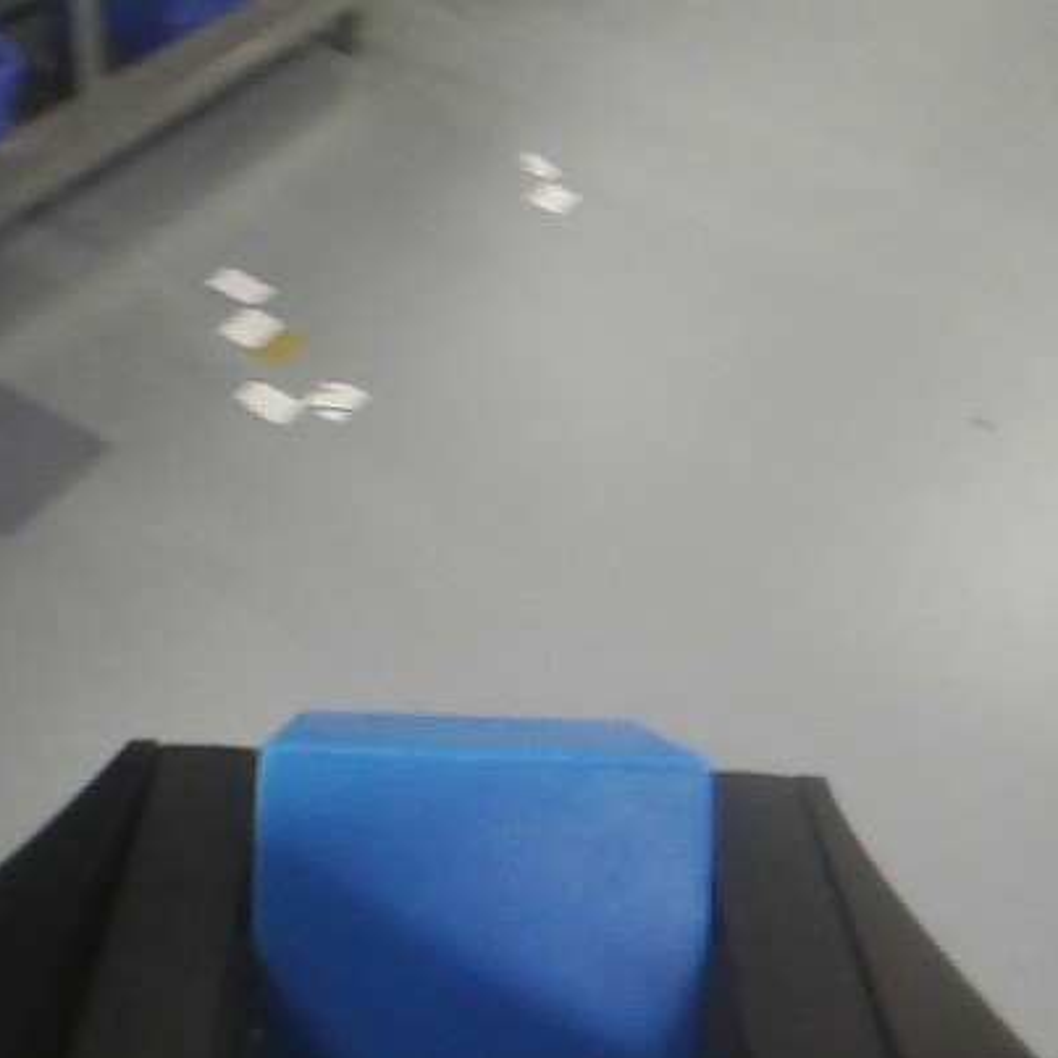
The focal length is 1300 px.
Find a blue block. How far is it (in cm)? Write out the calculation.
Position in the image: (486, 886)
Endpoints: (261, 960), (702, 971)
Span in pixels = sqrt((702 - 261)^2 + (971 - 960)^2) = 441 px
Real span: about 3.3 cm
Depth = focal length * real span / span in pixels = 1300 * 3.3 / 441 = 9.7 cm
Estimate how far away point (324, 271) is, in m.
1.561
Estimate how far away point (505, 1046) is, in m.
0.102
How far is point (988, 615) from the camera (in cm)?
136.4
